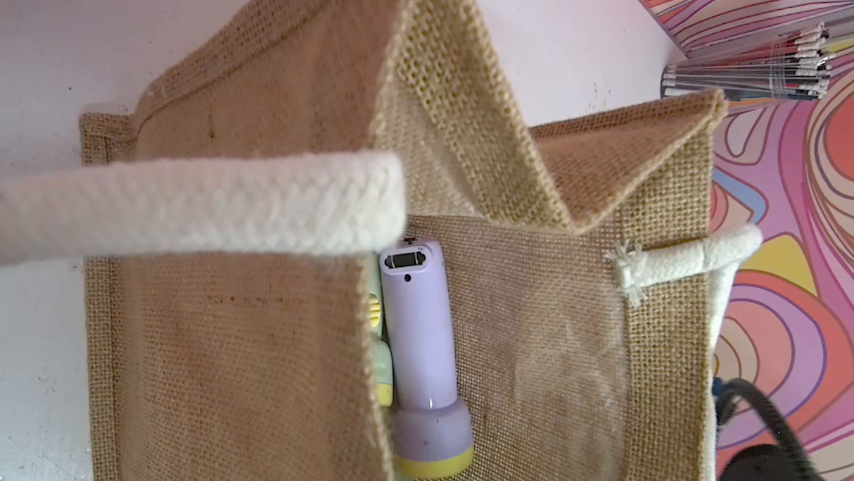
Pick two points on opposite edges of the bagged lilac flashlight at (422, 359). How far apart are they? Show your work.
Actual size ≈ 3.8 cm
Endpoints: (392, 365), (456, 354)
Apparent size = √((456 − 392)² + (365 − 354)²) = 65 px
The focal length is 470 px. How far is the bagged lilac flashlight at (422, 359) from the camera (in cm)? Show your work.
Depth = focal length × actual size / apparent size = 470 × 3.8 / 65 = 27.5 cm
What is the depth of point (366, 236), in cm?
7.2
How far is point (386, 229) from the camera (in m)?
0.072
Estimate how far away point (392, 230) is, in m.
0.073
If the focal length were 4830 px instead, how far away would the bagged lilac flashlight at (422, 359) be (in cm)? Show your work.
Depth = focal length × actual size / apparent size = 4830 × 3.8 / 65 = 282.4 cm
